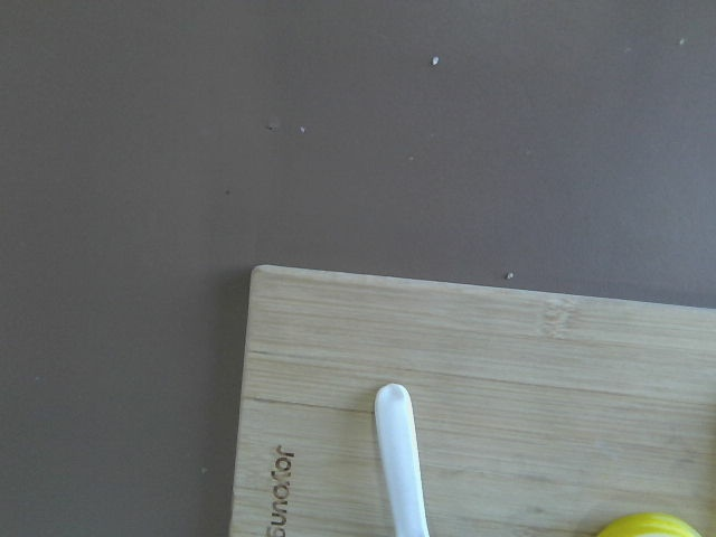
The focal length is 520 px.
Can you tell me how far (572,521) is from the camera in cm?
24.1

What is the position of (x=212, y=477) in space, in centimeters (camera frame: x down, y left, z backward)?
(11.0, 7.7, -27.0)

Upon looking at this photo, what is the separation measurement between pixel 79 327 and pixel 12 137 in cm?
10.5

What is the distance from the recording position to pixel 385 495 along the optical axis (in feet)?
0.807

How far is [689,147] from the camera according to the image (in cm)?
24.3

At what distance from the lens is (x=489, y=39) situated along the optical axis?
24.8 centimetres

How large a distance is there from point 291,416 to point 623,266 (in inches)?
6.89

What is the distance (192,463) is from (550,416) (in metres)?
0.182

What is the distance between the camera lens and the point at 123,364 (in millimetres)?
271

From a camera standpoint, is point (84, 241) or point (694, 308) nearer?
point (694, 308)

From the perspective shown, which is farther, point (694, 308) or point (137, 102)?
point (137, 102)

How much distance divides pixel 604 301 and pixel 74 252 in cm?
26.4

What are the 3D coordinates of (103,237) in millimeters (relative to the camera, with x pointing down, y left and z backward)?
(-15, 133, -268)

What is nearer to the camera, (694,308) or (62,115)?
(694,308)

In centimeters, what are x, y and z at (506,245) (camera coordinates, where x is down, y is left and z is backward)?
(-1.0, -7.2, -25.2)

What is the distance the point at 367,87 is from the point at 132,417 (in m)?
0.209

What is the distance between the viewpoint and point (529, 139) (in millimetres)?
249

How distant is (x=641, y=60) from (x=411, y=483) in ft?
0.735

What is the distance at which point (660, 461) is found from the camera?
0.236 metres

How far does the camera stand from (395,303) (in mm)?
242

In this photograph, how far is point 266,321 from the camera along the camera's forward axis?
0.810 feet
